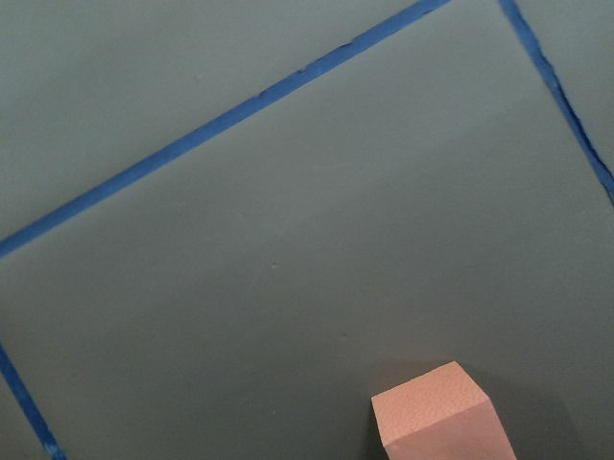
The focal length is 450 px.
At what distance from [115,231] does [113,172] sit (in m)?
0.038

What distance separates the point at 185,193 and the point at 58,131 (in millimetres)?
91

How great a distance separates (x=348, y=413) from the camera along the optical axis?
28.7cm

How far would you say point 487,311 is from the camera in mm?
282

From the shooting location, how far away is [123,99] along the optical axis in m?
0.284

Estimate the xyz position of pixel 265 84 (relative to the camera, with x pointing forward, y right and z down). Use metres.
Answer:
(0.282, -0.027, -0.093)

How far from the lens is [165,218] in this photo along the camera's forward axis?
0.286 metres

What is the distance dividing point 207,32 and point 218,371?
0.710 ft

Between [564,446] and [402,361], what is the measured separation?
117 millimetres

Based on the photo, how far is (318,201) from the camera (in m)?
0.283

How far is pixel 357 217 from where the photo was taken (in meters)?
0.283

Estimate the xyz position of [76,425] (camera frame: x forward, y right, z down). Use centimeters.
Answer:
(29.1, -15.1, 12.7)

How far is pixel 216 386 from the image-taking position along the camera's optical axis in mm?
288

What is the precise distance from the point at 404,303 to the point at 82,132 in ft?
0.762

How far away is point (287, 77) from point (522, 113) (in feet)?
0.488

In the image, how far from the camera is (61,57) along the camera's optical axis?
0.284 m

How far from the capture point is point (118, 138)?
0.935 ft

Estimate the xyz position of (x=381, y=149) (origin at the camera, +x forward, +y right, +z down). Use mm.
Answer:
(281, 47, -53)
